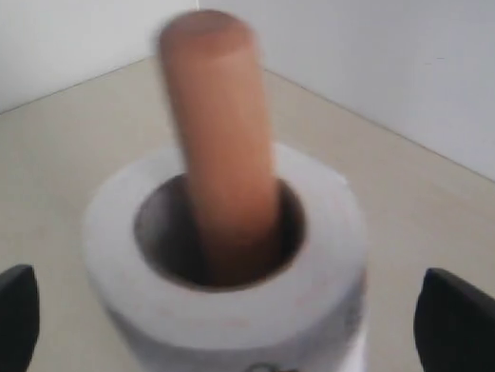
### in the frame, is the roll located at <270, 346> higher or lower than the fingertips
lower

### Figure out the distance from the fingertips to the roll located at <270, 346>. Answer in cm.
3.0 centimeters

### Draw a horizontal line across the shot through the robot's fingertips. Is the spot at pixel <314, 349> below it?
yes

